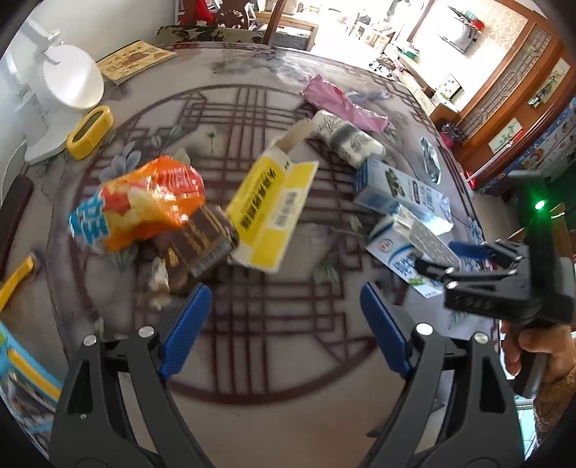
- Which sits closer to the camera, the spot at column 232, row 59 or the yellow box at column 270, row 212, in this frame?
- the yellow box at column 270, row 212
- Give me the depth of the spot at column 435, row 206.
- 24cm
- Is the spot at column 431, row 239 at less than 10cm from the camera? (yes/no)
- no
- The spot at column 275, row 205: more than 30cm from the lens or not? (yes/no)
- no
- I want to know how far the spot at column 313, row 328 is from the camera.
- 19cm
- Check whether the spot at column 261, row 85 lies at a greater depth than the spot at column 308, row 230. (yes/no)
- yes
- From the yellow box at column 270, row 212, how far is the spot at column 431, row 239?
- 17cm
